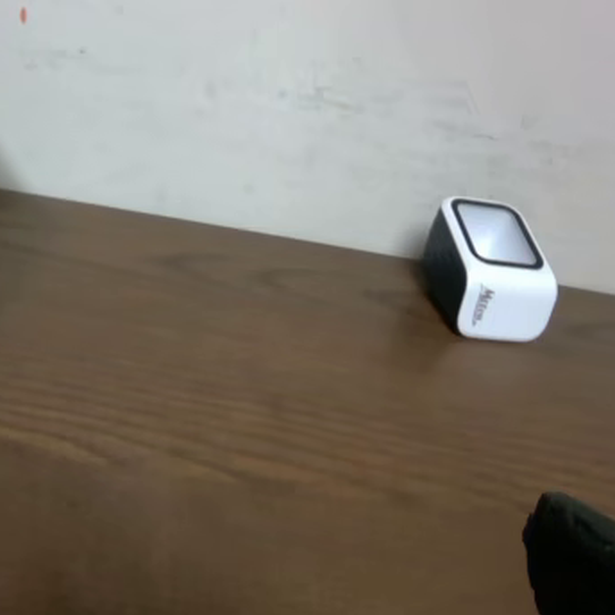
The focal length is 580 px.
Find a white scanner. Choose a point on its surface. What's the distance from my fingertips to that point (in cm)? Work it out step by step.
Where the fingertips would meet: at (237, 528), depth: about 9.5 cm
White scanner: at (492, 269), depth: about 47.7 cm
Forward = object depth - fingertip depth = 47.7 - 9.5 = 38.2 cm
Right of the fingertips: about 20.6 cm
Down from the fingertips: about -7.8 cm
Straight-line distance = sqrt(forward^2 + right^2 + down^2) = sqrt(38.2^2 + 20.6^2 + (-7.8)^2) = 44.1 cm
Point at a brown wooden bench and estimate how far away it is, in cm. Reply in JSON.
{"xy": [201, 412], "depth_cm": 36.4}
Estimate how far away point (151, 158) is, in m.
0.567
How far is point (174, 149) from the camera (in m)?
0.562
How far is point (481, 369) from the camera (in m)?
0.465
